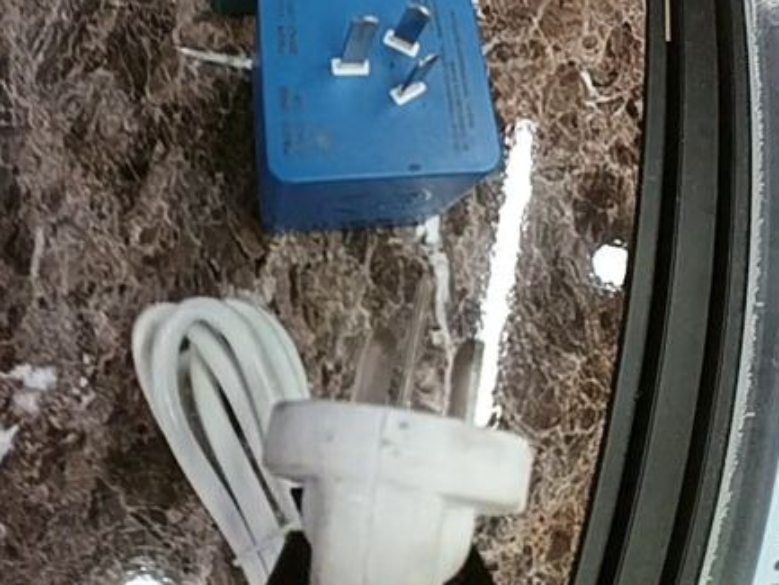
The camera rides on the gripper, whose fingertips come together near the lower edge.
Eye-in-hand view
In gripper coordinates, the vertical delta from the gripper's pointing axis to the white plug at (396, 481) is 3.9 centimetres up.
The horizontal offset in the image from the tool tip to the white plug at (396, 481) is 0.1 centimetres left.
